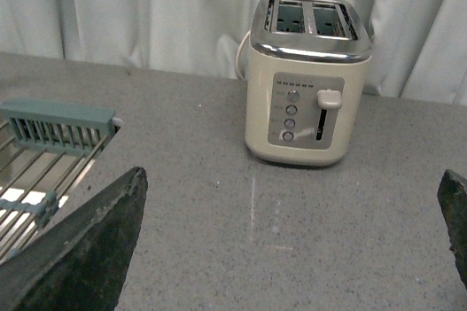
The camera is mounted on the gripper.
Operator: How far is the fingertip position from the cream toaster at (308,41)? (Unit: cm) Roughly is fine.
Robot: ~34 cm
